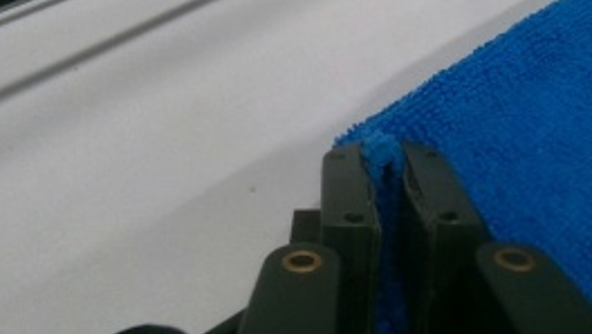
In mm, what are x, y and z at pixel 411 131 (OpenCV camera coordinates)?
(24, -7, 98)

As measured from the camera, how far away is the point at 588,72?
4.58 inches

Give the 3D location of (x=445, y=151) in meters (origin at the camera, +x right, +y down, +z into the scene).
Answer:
(0.031, -0.003, 0.099)

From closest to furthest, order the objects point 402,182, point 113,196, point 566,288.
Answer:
point 566,288 < point 402,182 < point 113,196

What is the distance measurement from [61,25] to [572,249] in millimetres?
131

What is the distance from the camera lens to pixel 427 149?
0.09 m

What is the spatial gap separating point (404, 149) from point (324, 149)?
3.2 centimetres

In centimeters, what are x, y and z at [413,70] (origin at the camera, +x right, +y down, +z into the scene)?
(3.3, -2.7, 13.5)

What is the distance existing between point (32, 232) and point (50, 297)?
0.01 m

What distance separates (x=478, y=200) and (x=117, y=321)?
0.08m

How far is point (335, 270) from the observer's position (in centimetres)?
6.6

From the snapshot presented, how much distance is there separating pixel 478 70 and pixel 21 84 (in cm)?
10.7

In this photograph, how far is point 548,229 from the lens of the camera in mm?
96

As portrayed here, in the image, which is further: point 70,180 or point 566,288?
point 70,180

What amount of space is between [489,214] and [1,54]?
0.12 metres

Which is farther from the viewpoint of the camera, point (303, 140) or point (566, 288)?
point (303, 140)

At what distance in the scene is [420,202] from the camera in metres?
0.08

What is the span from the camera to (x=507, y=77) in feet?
0.36

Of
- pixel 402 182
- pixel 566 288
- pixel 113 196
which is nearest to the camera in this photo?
pixel 566 288

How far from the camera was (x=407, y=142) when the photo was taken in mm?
95

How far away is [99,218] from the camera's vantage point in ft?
0.35

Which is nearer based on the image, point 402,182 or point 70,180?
point 402,182

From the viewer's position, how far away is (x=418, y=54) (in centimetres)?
13.7
